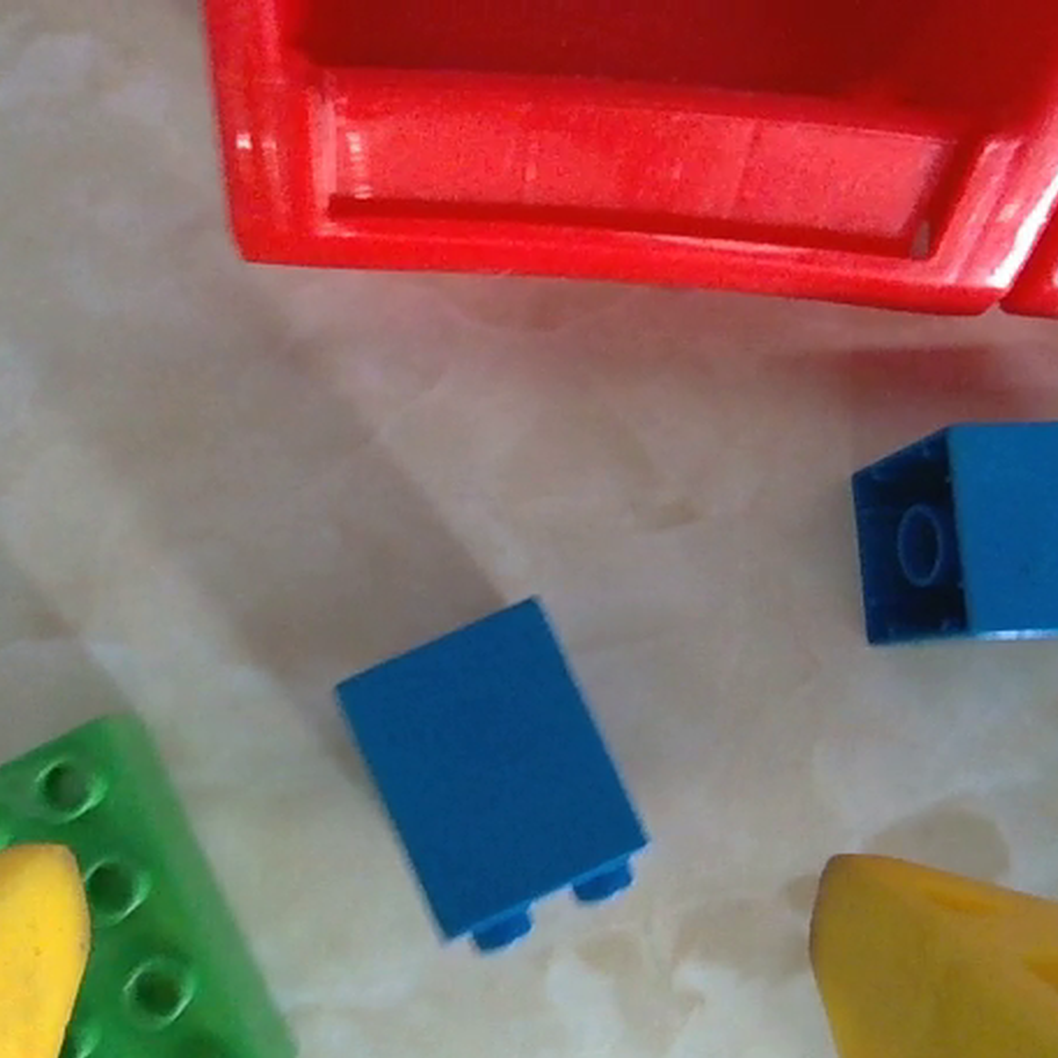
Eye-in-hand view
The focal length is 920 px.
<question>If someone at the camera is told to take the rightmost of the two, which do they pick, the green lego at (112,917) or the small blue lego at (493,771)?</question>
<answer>The small blue lego.</answer>
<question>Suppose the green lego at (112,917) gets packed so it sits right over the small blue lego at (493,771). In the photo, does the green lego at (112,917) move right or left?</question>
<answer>Right.</answer>
